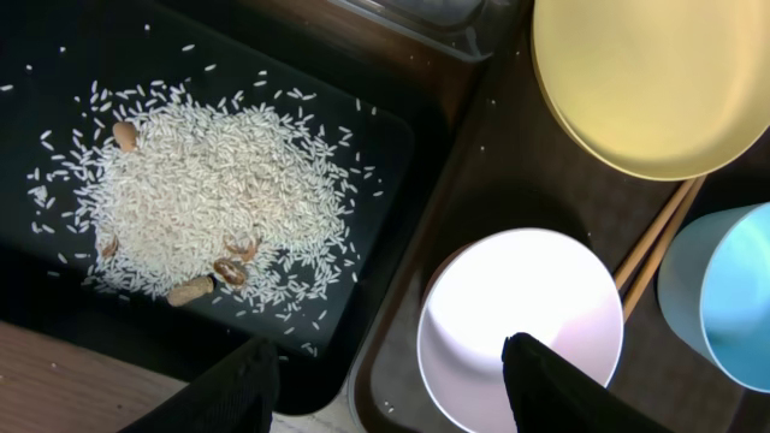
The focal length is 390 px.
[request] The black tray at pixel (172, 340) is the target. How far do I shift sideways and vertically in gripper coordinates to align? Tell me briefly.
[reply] Shift 12.2 cm to the left and 8.8 cm down.
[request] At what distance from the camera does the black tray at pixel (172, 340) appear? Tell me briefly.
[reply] It's about 22.1 cm away.
